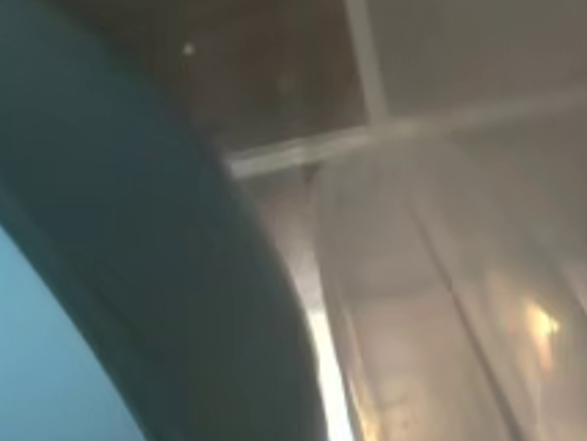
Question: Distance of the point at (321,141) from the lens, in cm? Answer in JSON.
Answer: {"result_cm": 17.9}

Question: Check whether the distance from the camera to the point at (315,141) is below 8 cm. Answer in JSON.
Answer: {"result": false}

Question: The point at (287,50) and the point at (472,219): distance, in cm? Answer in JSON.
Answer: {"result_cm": 5.1}

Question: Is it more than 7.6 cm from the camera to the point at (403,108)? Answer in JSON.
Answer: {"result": true}

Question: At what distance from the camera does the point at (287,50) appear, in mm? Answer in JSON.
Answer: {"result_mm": 173}

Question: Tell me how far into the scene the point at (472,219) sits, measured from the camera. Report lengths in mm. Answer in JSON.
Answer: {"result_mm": 184}

